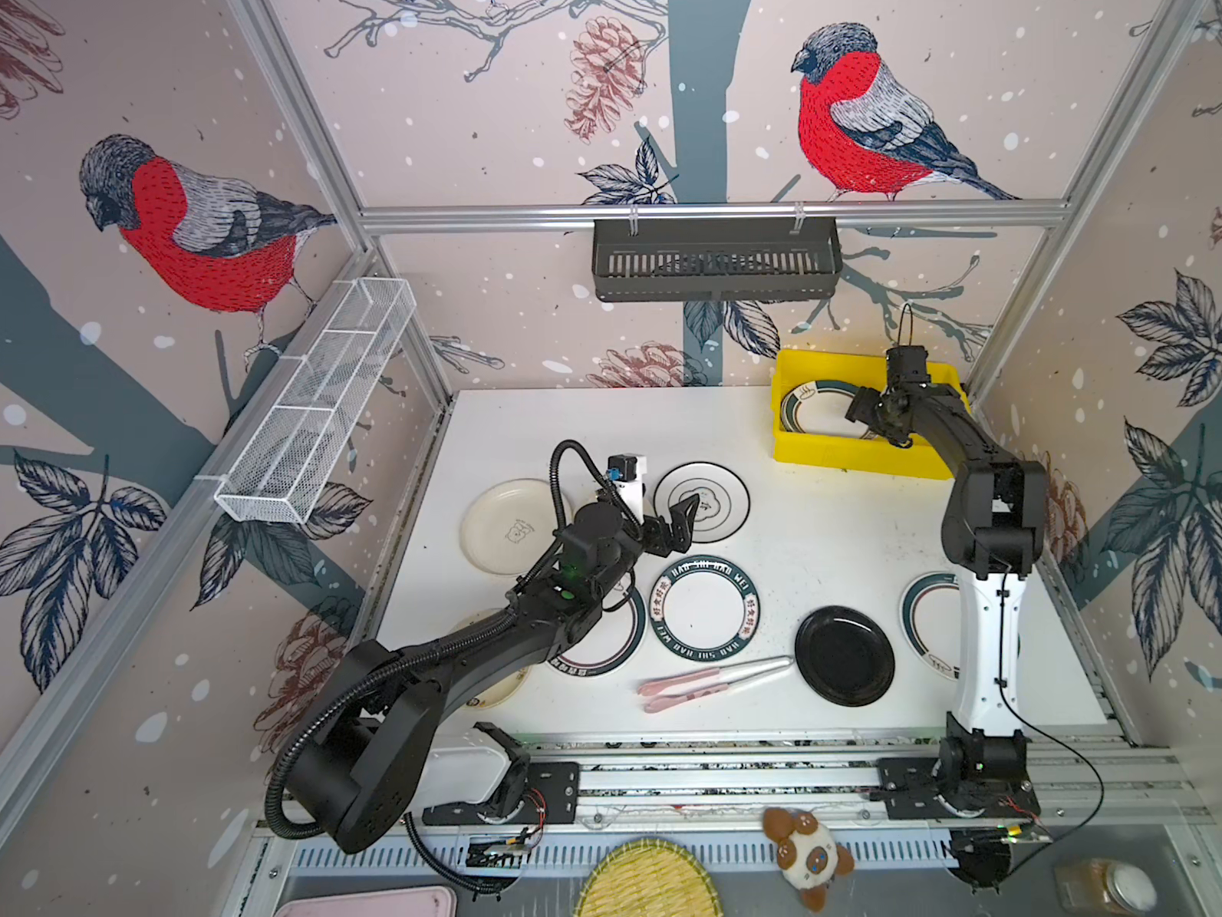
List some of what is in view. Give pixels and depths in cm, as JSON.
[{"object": "black hanging wire basket", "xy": [635, 266], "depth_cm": 96.7}, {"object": "white wire mesh basket", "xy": [318, 389], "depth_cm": 82.2}, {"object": "plush toy brown white", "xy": [806, 855], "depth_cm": 67.1}, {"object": "plate green rim red text", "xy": [704, 607], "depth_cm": 91.4}, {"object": "aluminium rail base", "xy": [716, 794], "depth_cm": 75.5}, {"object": "pink white utensil", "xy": [647, 687], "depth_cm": 81.8}]
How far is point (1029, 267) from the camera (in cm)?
104.9
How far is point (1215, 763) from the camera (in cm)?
76.2
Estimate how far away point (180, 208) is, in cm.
65.0
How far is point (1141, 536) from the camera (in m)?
0.813
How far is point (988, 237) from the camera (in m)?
1.019
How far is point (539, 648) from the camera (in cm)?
58.8
